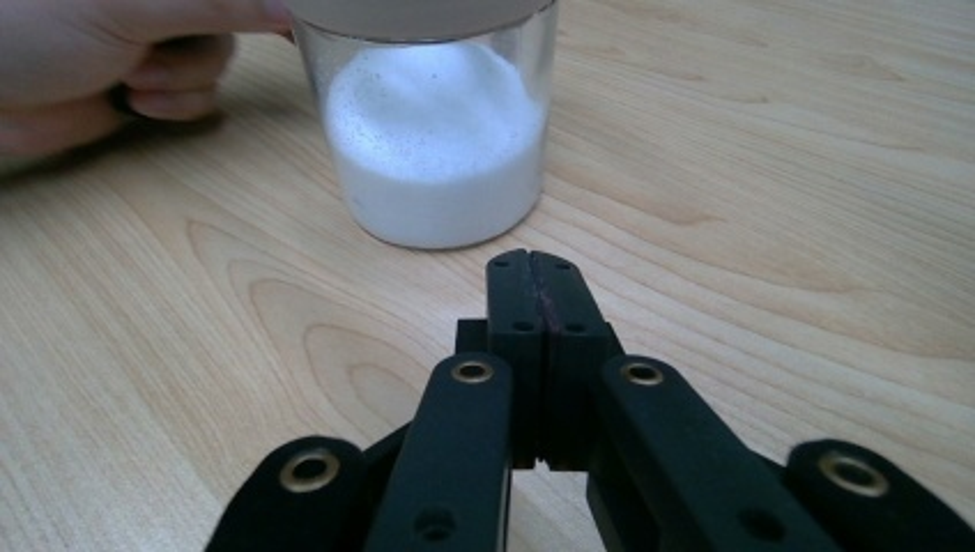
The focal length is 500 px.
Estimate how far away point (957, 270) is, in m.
0.168
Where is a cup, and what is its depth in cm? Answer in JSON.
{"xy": [428, 70], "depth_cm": 12.7}
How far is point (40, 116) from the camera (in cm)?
18.5
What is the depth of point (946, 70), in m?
0.256
